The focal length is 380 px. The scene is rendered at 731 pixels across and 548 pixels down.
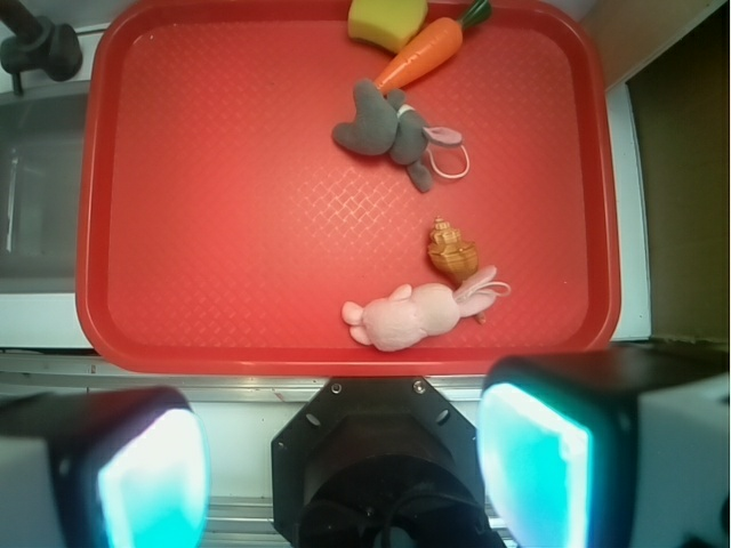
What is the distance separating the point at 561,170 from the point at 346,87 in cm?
18.4

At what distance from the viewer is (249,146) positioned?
0.289 meters

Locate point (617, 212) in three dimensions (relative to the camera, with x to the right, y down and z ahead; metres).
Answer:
(0.226, -0.056, 0.302)

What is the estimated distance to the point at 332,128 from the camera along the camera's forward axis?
0.291 metres

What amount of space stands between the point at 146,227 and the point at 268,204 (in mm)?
96

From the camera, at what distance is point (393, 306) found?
25.4 centimetres

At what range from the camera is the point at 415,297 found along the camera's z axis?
0.839 feet

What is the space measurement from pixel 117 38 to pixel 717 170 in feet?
1.518

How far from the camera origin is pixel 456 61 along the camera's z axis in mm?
297

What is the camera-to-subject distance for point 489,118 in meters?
0.295

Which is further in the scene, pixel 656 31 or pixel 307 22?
pixel 307 22

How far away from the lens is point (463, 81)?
0.297 m

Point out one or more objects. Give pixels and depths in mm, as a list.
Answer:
- pink bunny [414, 314]: 252 mm
- red tray [229, 171]: 288 mm
- yellow sponge [387, 19]: 274 mm
- toy carrot [420, 55]: 279 mm
- grey plush rabbit [387, 131]: 256 mm
- small tan seashell [452, 251]: 261 mm

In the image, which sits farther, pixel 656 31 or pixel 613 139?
pixel 613 139

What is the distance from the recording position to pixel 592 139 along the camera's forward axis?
0.288 meters

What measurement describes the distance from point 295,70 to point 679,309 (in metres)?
0.358

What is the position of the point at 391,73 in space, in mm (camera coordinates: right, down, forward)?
(33, -156, 280)
